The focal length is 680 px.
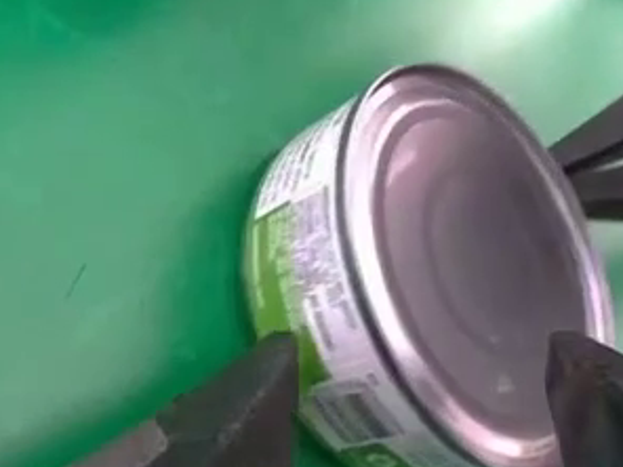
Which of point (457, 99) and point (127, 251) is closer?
point (127, 251)

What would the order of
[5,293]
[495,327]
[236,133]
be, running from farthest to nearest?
[236,133], [495,327], [5,293]

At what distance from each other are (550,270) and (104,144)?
0.092 meters

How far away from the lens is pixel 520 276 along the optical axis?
13.4 cm

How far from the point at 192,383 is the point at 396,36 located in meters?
0.124

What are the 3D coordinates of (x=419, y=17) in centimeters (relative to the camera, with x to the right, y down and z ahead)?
(3.4, -6.7, 21.0)

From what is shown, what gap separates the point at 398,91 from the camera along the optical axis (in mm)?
127

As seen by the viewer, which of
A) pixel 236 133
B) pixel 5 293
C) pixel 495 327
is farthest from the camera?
pixel 236 133

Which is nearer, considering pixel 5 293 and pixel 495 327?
pixel 5 293

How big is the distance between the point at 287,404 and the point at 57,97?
6.6 centimetres

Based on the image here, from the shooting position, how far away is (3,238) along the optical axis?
105 mm

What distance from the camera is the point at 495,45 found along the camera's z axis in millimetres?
239

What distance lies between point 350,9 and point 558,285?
95 millimetres

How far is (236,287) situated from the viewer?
13.0cm

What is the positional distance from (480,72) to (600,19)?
14.9 cm

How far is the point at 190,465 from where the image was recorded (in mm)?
64

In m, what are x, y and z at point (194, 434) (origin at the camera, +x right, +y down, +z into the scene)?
(-0.012, 0.021, 0.071)

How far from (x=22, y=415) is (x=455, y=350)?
0.219ft

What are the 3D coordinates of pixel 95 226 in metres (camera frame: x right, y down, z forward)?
(-0.035, -0.001, 0.115)

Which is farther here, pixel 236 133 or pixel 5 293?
pixel 236 133

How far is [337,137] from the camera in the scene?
11.6 centimetres

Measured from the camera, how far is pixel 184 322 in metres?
0.120

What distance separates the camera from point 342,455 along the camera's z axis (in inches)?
4.75
